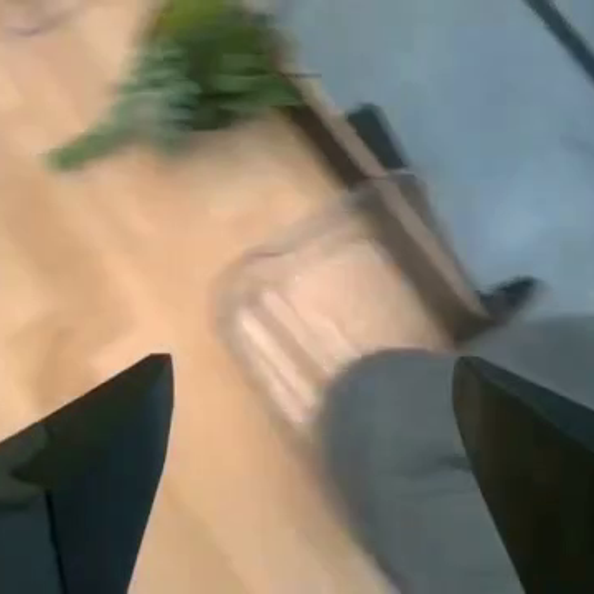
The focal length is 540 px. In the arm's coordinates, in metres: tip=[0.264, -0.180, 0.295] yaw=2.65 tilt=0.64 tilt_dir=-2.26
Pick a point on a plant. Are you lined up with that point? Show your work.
Plant: pixel (205, 81)
Spot straight below the gripper: (226, 429)
Offset right in the image ≈ -0.026 m
Offset up in the image ≈ 0.231 m
Image right, in the arm's axes = (cos(yaw), sin(yaw)) = (cos(2.65), sin(2.65)) = (-0.882, 0.472)
Image up, in the arm's axes = (-sin(yaw), cos(yaw)) = (-0.472, -0.882)
Move = offset right * image right + offset up * image up = -0.026 * (-0.882, 0.472) + 0.231 * (-0.472, -0.882) = (-0.086, -0.216) m
New position = tip + move = (0.264, -0.180) + (-0.086, -0.216) = (0.178, -0.396) m
Length of the move = sqrt((-0.086)^2 + (-0.216)^2) = 0.232 m
Lined up (within 0.02 m)? 0.232 >= 0.02, so no
